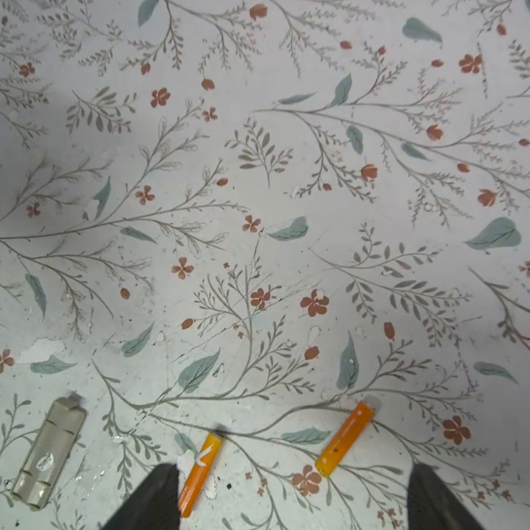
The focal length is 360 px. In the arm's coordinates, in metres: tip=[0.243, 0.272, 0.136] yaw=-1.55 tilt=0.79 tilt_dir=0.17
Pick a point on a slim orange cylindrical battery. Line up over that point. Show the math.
Slim orange cylindrical battery: at (362, 414)
Spot straight below the gripper: (319, 440)
Offset right in the image ~ 0.024 m
Offset up in the image ~ 0.013 m
Image right, in the arm's axes = (cos(yaw), sin(yaw)) = (cos(-1.55), sin(-1.55)) = (0.021, -1.000)
Image up, in the arm's axes = (-sin(yaw), cos(yaw)) = (1.000, 0.021)
Move = offset right * image right + offset up * image up = 0.024 * (0.021, -1.000) + 0.013 * (1.000, 0.021) = (0.014, -0.024) m
Target = tip + move = (0.243, 0.272) + (0.014, -0.024) = (0.257, 0.248) m
Distance to move = sqrt(0.014**2 + (-0.024)**2) = 0.028 m
Lined up before moving (within 0.02 m)? 0.028 >= 0.02, so no
